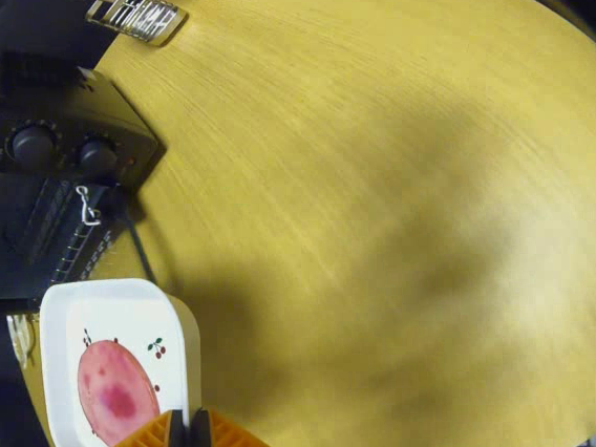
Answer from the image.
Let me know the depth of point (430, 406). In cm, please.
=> 19.4
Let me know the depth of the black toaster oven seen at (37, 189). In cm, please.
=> 26.2
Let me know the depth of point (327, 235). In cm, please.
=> 24.9
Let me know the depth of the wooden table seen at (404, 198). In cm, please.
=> 22.7
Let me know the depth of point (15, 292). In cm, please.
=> 32.7
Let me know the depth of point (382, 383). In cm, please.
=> 21.3
